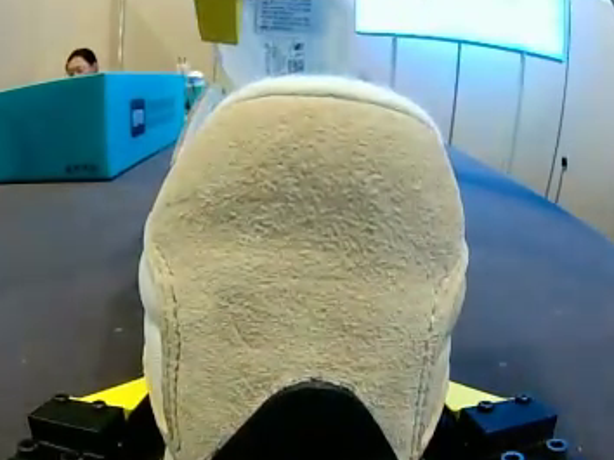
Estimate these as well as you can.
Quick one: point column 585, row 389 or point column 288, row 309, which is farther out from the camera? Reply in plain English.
point column 585, row 389
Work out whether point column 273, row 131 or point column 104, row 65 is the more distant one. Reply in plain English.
Point column 104, row 65, I'd say.
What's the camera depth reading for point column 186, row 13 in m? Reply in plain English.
Estimated at 2.19 m.
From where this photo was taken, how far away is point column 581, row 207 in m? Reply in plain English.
Maybe 2.08 m.
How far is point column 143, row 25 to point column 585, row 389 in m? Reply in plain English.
About 3.02 m.
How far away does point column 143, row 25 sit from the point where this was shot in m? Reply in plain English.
That's 2.27 m.
